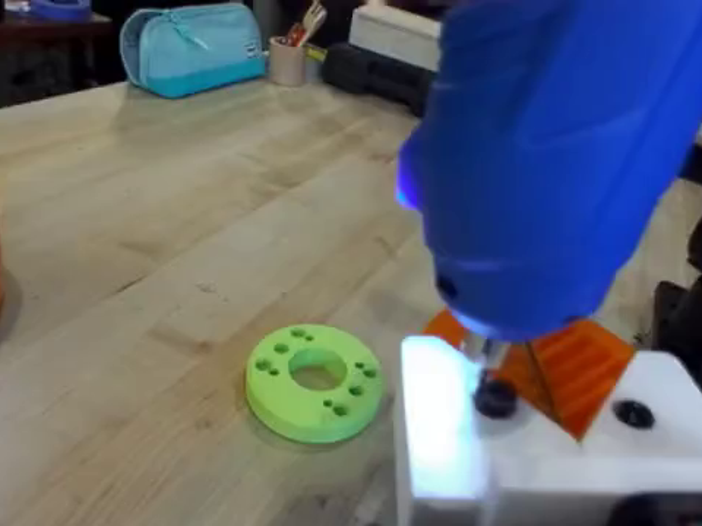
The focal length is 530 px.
Estimate how far from the lens point (664, 271) is. [inches] Number only.
22.3
depth of the teal pouch @ (192, 43)
[inches] Number only.
27.8
how far away is point (182, 81) from the camera in this shot
[inches] Number only.
27.8
